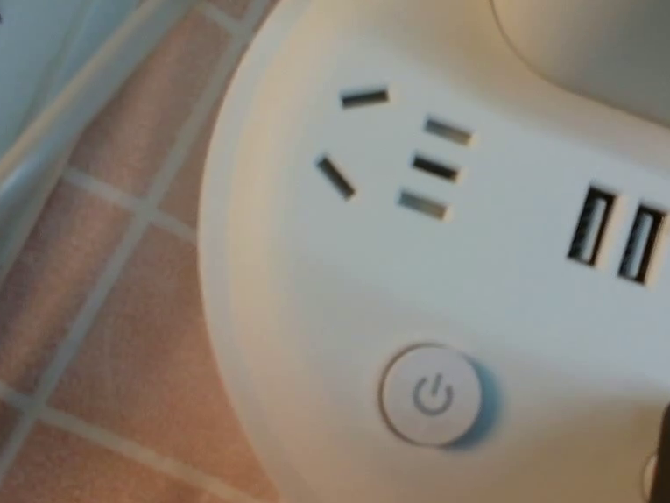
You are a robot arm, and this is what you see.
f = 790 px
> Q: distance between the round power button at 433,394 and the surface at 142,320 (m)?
~0.058 m
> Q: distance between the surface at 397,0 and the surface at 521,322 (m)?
~0.053 m
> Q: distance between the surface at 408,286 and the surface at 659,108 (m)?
~0.046 m
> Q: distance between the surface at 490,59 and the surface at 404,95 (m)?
~0.015 m
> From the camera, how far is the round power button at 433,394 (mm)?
About 114 mm from the camera.
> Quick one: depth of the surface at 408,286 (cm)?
11.7 cm from the camera.
